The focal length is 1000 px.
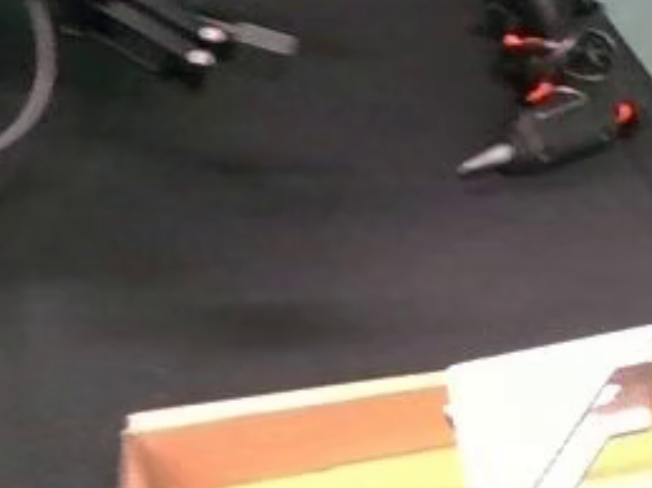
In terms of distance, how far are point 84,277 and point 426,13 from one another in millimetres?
259

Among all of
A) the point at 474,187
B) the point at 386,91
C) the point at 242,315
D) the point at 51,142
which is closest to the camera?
the point at 242,315

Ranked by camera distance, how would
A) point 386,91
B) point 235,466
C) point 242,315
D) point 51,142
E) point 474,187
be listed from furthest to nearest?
point 386,91 → point 474,187 → point 51,142 → point 242,315 → point 235,466

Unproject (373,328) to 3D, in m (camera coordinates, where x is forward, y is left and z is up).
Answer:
(0.376, -0.019, -0.032)

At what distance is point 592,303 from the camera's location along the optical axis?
411mm

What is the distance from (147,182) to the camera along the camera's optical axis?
1.308 ft

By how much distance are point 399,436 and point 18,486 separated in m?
0.12

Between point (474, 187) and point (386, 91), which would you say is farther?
point (386, 91)

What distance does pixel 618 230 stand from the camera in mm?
447

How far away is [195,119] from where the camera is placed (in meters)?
0.43

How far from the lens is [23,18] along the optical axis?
44.5 centimetres

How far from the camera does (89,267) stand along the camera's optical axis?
1.191ft

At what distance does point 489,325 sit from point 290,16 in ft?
0.66

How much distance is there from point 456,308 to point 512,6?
0.615 feet

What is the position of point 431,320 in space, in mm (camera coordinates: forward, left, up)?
(385, -41, -30)

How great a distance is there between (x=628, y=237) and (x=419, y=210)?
10.1cm

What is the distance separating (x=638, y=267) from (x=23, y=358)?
10.15 inches

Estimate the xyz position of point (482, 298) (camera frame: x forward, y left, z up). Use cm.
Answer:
(39.9, -6.4, -2.2)

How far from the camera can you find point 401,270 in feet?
1.31

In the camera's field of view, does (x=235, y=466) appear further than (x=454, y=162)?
No

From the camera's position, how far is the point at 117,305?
354 mm

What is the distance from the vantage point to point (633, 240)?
1.460 feet
